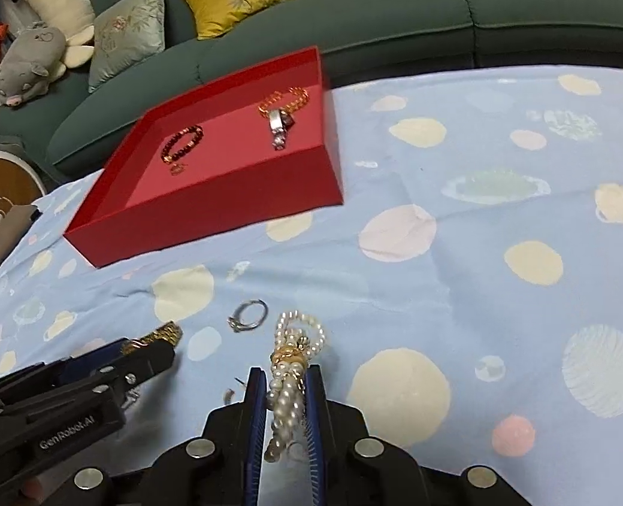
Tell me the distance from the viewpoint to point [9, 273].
38.2 centimeters.

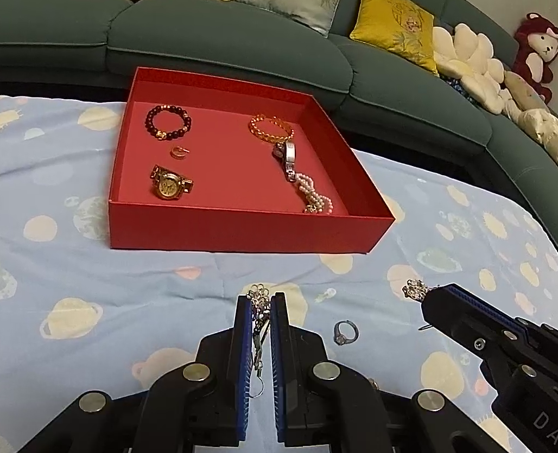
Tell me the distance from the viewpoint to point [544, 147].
116.9 centimeters.

